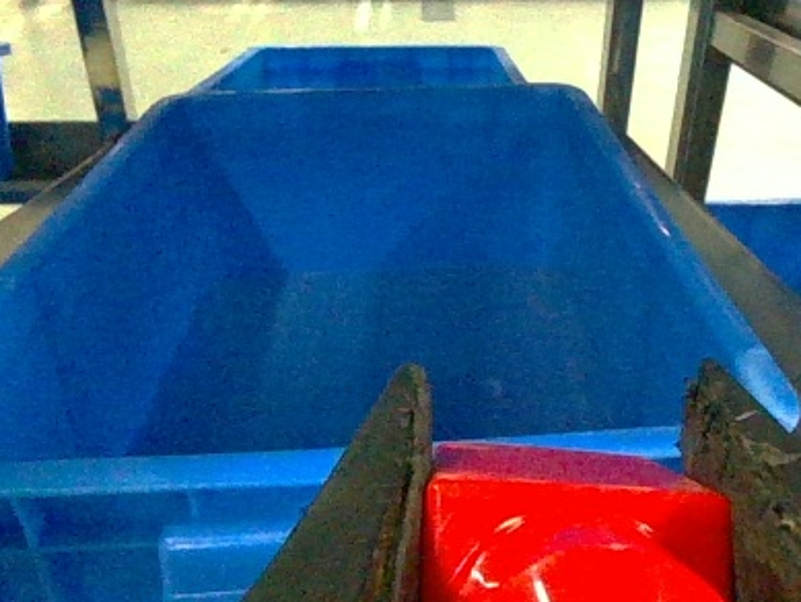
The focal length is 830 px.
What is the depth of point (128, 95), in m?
1.107
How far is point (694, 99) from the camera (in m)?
1.052
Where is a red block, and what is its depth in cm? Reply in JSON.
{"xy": [573, 570], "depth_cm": 6.9}
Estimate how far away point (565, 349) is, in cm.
61.0
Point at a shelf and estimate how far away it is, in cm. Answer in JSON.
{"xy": [723, 42], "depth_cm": 100.7}
